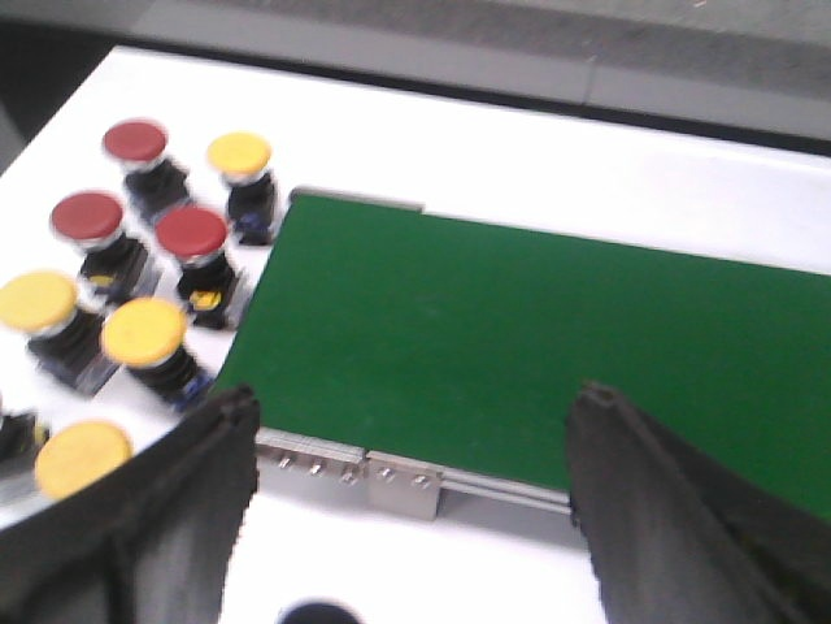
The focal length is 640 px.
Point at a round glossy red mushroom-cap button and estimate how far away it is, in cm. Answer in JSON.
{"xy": [136, 139], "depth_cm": 38.6}
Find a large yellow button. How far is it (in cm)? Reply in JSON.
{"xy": [39, 299], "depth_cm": 31.2}
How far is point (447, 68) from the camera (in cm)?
52.1
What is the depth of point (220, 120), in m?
0.509
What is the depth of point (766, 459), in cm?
28.0
